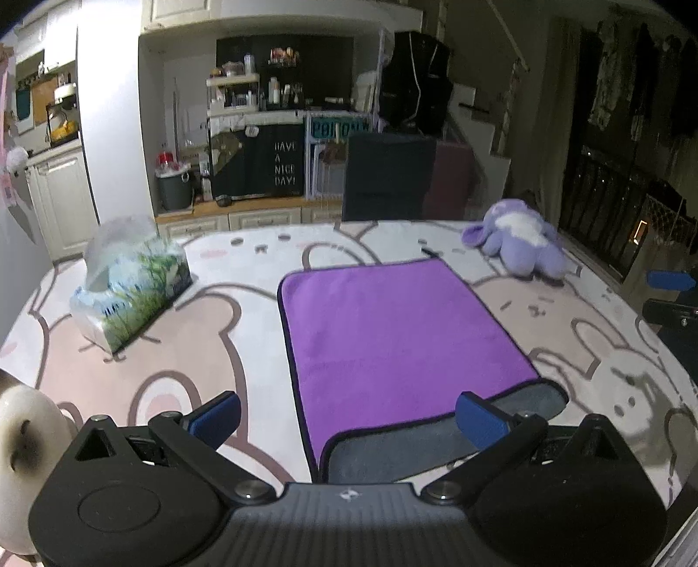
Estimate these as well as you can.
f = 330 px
Can you tell me which is farther away, point (305, 96) or point (423, 161)?
Point (305, 96)
Guess how far point (573, 250) is from the lens.
Roughly 245 cm
How far off is point (404, 207) from whoever took this picture?
Roughly 133 cm
